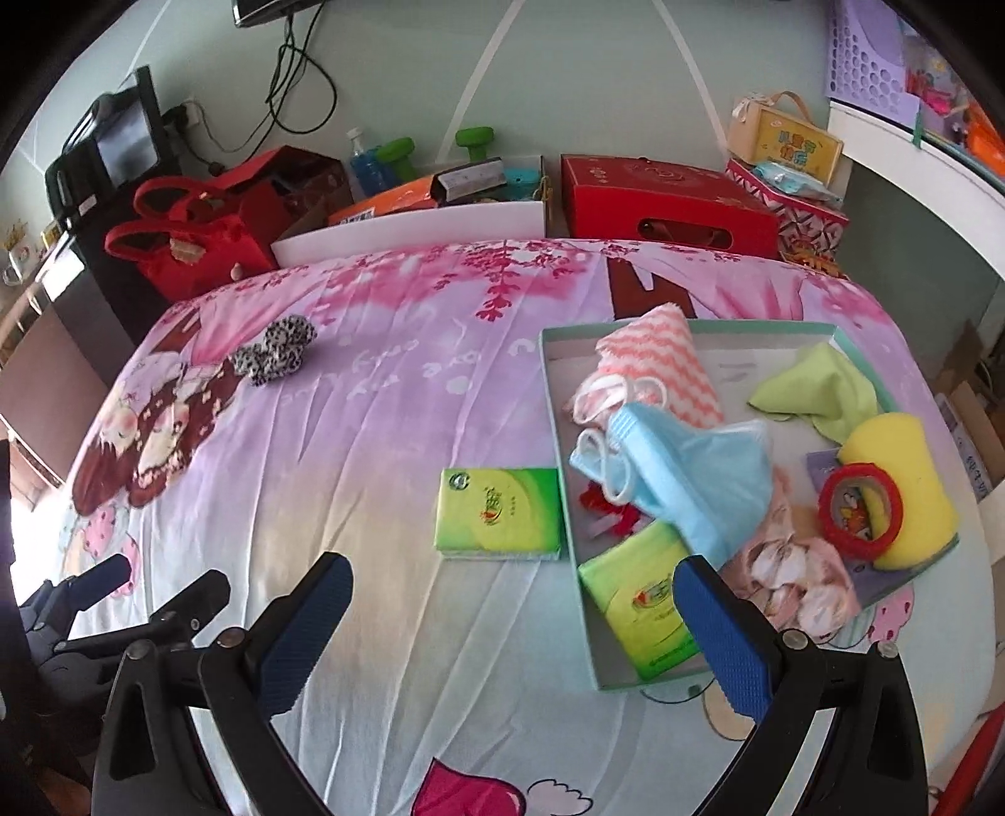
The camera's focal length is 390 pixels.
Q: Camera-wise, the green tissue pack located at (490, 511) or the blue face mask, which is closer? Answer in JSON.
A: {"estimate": "blue face mask"}
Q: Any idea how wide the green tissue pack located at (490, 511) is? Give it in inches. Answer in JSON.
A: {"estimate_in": 2.5}
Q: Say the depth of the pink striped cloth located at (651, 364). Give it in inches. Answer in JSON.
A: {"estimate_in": 8.0}
